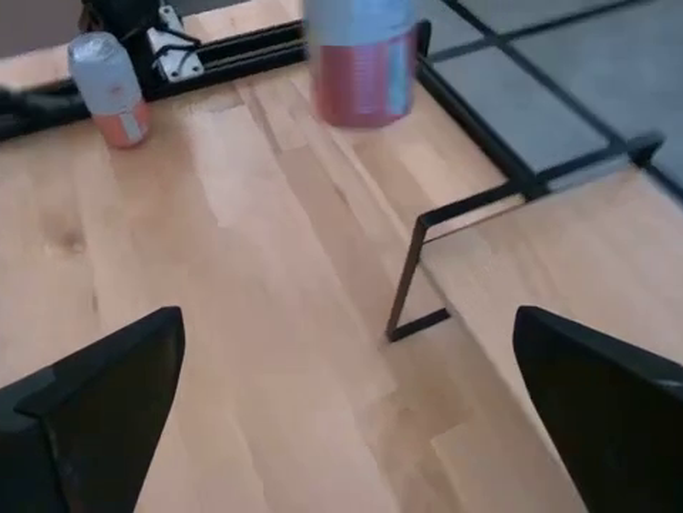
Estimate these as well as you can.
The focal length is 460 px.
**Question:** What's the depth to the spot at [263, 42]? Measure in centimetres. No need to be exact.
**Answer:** Roughly 69cm.

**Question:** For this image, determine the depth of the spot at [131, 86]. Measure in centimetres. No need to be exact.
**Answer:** Roughly 52cm.

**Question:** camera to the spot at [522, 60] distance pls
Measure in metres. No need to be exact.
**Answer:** Roughly 2.11m.

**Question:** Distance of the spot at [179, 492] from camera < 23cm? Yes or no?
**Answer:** No.

